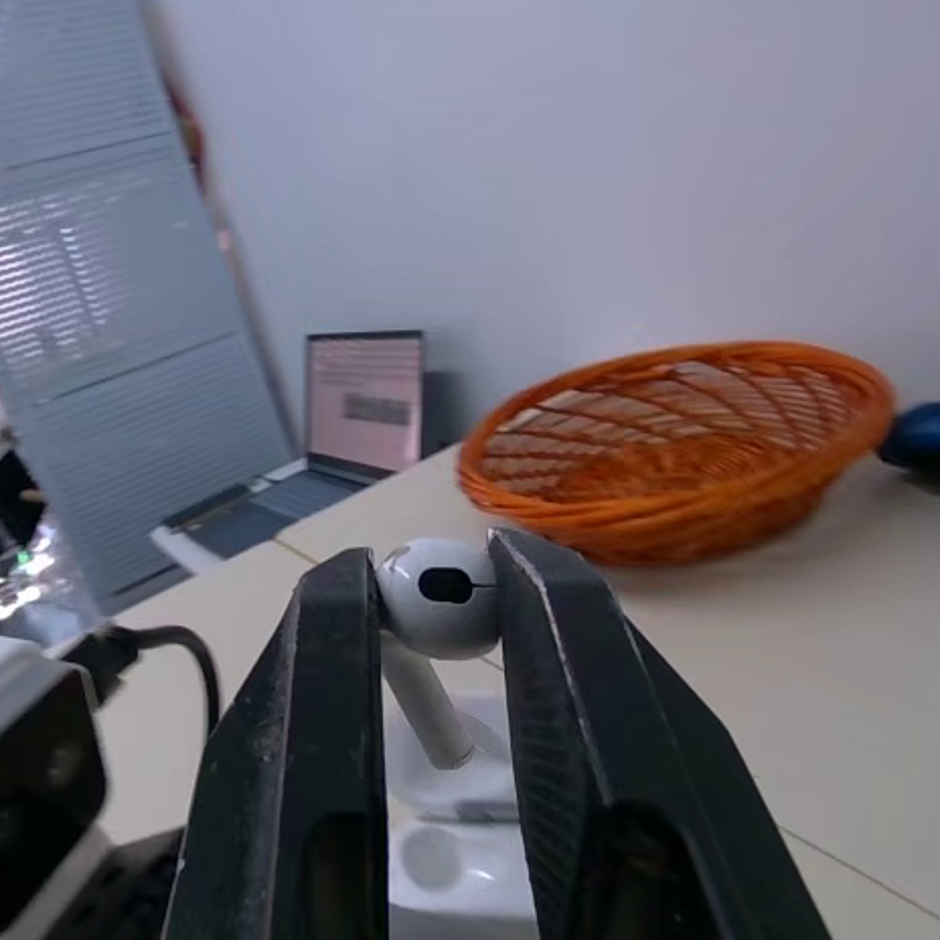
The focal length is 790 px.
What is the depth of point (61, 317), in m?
1.38
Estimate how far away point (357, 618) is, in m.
0.08
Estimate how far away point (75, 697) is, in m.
0.17
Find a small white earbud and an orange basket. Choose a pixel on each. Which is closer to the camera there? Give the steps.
Small white earbud: at (434, 582), depth: about 9.8 cm
Orange basket: at (677, 454), depth: about 61.3 cm
Comparison: 9.8 < 61.3
Closer: small white earbud
